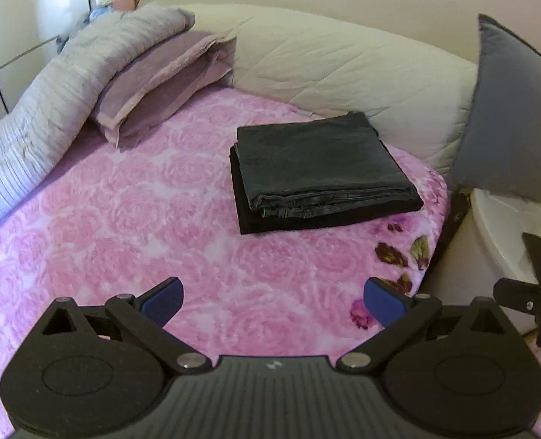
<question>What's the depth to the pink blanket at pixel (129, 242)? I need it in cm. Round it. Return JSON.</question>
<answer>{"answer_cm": 44}</answer>
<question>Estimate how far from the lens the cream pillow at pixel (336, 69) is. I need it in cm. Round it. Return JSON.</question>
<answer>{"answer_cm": 59}</answer>
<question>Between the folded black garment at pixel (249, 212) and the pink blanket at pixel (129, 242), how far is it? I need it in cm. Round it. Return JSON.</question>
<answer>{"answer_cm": 22}</answer>
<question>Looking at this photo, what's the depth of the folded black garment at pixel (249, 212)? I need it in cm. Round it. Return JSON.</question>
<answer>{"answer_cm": 45}</answer>
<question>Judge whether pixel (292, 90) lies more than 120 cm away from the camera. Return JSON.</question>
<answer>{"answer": false}</answer>
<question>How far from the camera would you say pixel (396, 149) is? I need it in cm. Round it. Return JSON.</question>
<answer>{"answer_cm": 60}</answer>
